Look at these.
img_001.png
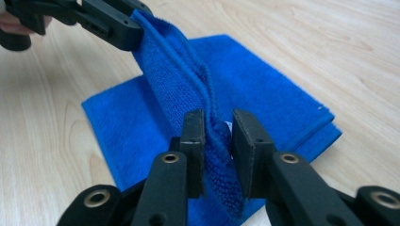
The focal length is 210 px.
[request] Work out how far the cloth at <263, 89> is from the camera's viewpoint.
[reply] 167 mm
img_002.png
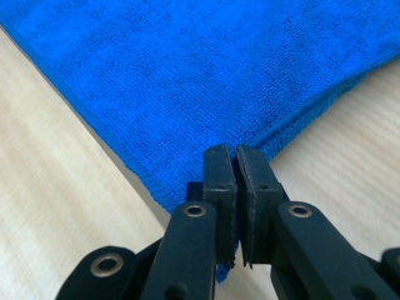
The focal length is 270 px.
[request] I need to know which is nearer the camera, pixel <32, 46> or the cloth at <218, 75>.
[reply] the cloth at <218, 75>
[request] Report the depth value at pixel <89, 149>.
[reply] 146 mm
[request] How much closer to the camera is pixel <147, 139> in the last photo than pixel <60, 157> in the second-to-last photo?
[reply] 33 mm
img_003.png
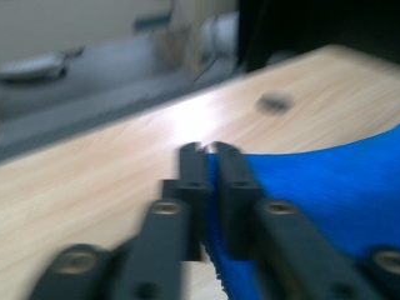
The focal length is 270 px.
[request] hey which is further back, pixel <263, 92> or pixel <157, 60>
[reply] pixel <157, 60>
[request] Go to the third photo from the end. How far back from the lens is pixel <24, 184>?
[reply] 151 mm
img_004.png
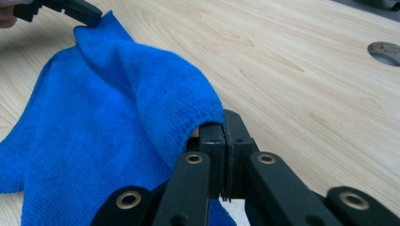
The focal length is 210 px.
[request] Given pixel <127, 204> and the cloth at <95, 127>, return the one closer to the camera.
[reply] pixel <127, 204>
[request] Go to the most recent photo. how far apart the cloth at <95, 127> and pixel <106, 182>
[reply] 60 mm
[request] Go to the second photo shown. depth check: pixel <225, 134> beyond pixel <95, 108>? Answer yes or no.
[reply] no
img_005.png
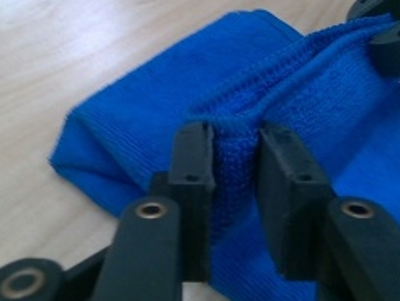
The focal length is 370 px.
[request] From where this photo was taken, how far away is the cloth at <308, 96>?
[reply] 126 mm
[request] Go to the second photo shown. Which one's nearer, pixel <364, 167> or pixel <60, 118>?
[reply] pixel <364, 167>
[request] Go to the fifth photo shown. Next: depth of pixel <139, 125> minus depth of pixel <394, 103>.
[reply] -33 mm
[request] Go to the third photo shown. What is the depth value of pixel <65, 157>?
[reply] 309 mm
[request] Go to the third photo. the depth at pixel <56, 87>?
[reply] 1583 mm
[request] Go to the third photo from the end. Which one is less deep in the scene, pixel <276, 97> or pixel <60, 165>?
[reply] pixel <60, 165>
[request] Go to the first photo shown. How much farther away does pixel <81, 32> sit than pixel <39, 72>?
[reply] 45 mm
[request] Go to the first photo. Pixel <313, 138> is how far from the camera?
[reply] 136 mm
